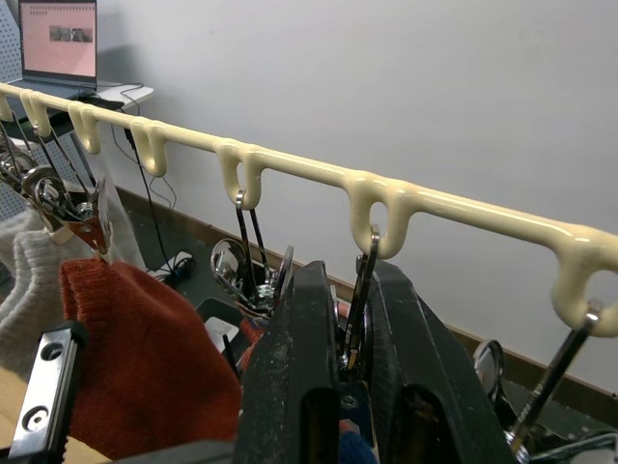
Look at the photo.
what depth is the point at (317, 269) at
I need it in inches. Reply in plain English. The point at (317, 269) is at a depth of 3.4 inches.
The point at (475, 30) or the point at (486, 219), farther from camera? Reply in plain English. Of the point at (475, 30) and the point at (486, 219), the one sitting further away is the point at (475, 30).
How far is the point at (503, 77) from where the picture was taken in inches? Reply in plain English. Along the camera's viewing axis, the point at (503, 77) is 26.5 inches out.
